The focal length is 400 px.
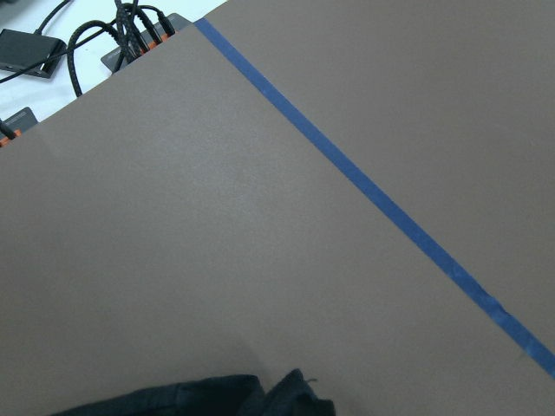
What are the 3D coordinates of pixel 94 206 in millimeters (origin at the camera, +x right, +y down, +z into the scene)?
(-116, 0, 253)

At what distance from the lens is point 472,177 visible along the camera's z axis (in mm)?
253

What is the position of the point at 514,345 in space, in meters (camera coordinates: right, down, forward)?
(0.127, 0.075, 0.216)

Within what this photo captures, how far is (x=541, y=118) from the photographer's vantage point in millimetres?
268

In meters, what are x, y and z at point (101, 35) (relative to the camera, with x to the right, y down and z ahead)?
(-0.181, -0.174, 0.408)

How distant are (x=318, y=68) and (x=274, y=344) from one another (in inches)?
7.54

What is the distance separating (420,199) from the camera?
24.9 centimetres

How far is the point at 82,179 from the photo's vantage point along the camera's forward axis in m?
0.261

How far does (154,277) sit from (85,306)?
42mm

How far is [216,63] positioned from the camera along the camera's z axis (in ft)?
0.962

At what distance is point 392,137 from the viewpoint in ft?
0.872

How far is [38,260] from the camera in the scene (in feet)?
0.791

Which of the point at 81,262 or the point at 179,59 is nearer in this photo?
the point at 81,262

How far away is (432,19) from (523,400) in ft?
0.857

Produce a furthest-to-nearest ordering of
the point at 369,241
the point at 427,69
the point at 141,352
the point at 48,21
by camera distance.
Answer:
1. the point at 48,21
2. the point at 427,69
3. the point at 369,241
4. the point at 141,352

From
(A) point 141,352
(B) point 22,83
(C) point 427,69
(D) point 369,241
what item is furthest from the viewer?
(B) point 22,83

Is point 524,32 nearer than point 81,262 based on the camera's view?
No

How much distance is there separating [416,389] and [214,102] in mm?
217

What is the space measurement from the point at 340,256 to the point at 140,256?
0.391 feet

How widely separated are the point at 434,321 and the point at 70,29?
18.04 inches

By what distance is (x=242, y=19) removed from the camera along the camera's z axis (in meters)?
0.309

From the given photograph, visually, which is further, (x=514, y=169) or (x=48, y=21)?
(x=48, y=21)

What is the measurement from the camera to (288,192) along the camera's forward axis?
0.831 feet
